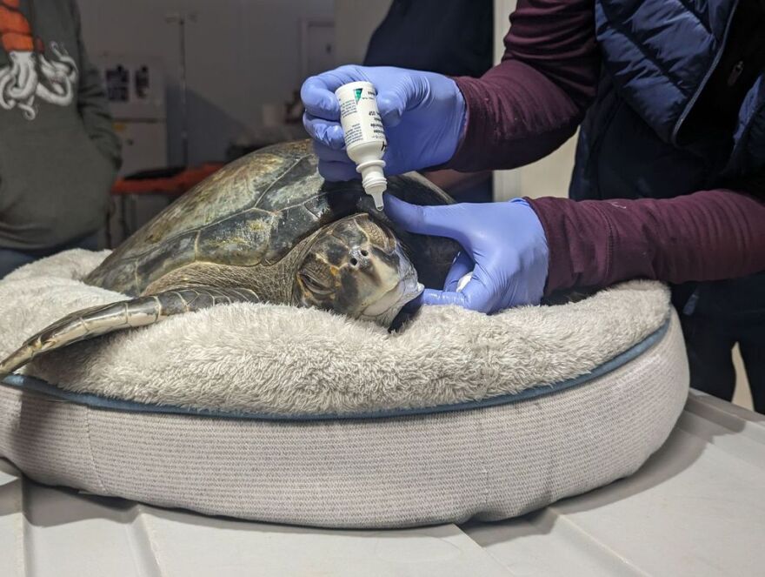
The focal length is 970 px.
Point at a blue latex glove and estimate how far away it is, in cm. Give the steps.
Location: (401, 113)
Opposite edges: (303, 118), (463, 118)
Size in the image = 463 − 303 = 160 px
Physical size ≈ 14.0 cm
Distance from the camera = focal length × physical size / size in the image = 970 × 14.0 / 160 = 84.9 cm
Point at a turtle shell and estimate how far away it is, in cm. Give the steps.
Location: (258, 218)
Opposite edges: (86, 278), (443, 192)
Size in the image = √((443 − 86)² + (278 − 192)²) = 367 px
Physical size ≈ 33.9 cm
Distance from the camera = focal length × physical size / size in the image = 970 × 33.9 / 367 = 89.6 cm
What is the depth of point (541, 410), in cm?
69.0
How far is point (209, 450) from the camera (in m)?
0.667
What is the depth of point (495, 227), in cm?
81.6
